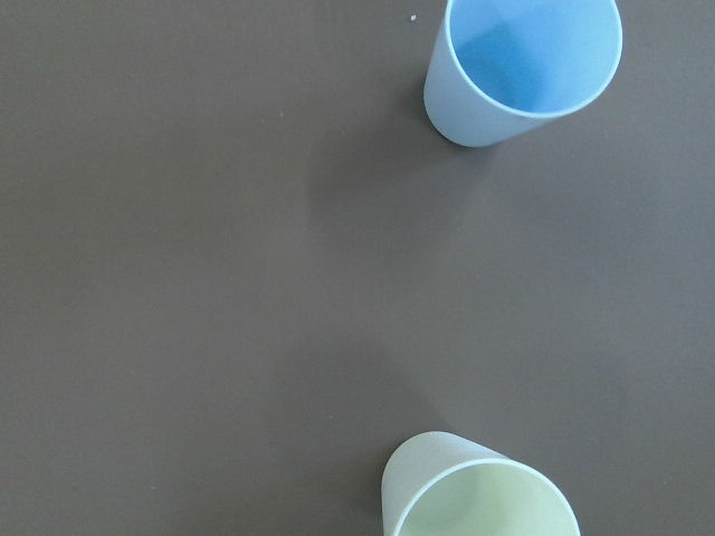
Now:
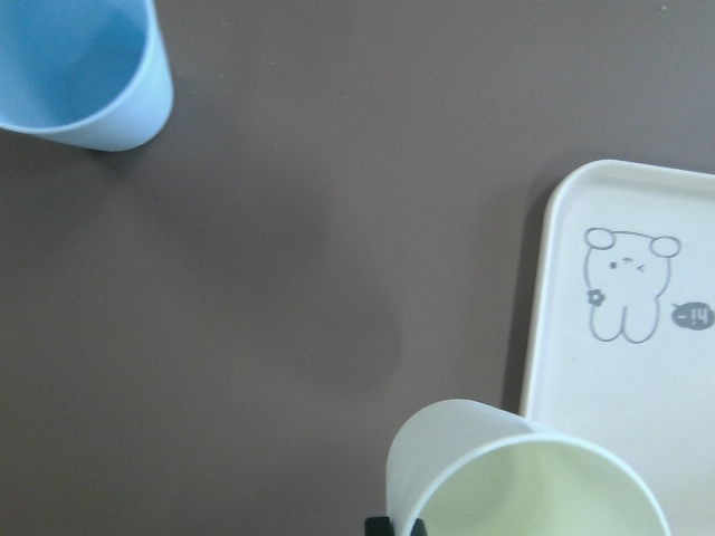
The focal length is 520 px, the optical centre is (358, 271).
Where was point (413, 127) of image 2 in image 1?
out of view
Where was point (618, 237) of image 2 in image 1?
out of view
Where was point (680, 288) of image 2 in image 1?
out of view
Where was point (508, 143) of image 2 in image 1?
out of view
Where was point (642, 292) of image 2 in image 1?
out of view
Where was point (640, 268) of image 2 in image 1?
out of view
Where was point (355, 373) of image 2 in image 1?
out of view
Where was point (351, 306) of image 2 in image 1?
out of view
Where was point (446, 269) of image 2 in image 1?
out of view
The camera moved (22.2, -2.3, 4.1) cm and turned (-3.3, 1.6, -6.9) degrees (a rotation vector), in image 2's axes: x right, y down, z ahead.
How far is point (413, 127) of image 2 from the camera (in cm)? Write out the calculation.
Same point in image 1: out of view, so can't triangulate
Depth ≈ 27.7 cm
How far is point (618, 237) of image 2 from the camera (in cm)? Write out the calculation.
Same point in image 1: out of view, so can't triangulate
Depth ≈ 29.4 cm
